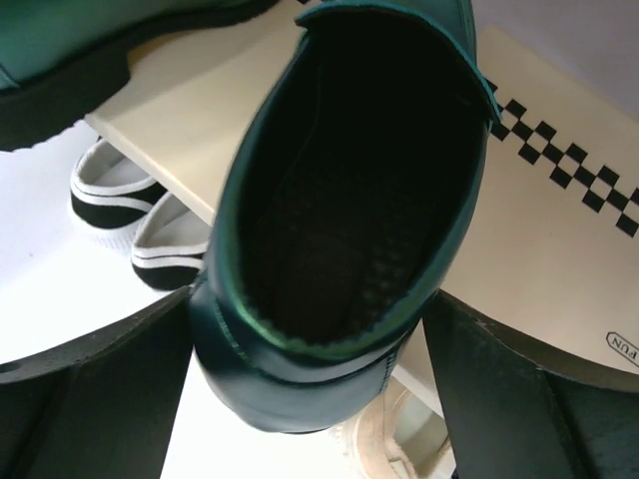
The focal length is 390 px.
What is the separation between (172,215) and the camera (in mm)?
334

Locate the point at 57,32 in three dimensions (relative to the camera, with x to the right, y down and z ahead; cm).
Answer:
(-11.1, -8.9, 16.4)

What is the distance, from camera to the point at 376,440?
0.949 feet

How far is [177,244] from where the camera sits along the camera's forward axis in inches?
12.48

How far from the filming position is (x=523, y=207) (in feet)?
0.76

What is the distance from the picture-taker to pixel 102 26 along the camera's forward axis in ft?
0.59

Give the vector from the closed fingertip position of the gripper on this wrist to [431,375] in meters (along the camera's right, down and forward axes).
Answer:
(0.057, 0.042, 0.034)

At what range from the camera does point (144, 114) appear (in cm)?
21.5

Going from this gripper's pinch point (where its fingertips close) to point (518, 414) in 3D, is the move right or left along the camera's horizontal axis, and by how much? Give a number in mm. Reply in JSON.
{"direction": "right", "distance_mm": 44}

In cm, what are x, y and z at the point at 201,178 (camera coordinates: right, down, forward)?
(-6.1, -3.4, 20.3)

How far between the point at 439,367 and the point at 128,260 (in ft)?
1.23

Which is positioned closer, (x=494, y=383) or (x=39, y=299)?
(x=494, y=383)

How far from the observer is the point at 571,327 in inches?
8.10

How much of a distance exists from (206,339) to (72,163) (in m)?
0.44

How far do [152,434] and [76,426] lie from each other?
37mm

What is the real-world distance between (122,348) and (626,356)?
240 millimetres

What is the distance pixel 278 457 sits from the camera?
36.5 centimetres

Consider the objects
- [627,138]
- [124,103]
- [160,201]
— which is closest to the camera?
[124,103]

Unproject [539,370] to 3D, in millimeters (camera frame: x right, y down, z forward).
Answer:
(41, 24, 72)

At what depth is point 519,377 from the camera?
0.252 feet

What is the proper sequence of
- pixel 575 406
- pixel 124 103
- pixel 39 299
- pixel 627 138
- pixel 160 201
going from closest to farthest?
pixel 575 406 → pixel 124 103 → pixel 627 138 → pixel 160 201 → pixel 39 299

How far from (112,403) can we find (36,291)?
0.39 m

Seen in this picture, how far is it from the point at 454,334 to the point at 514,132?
0.627ft

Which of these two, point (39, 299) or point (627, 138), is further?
point (39, 299)

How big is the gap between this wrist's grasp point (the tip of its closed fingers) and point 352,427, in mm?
215

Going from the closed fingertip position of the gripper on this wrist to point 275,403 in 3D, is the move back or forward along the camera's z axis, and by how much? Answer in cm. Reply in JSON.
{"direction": "back", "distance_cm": 4.5}

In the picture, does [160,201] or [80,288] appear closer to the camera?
[160,201]
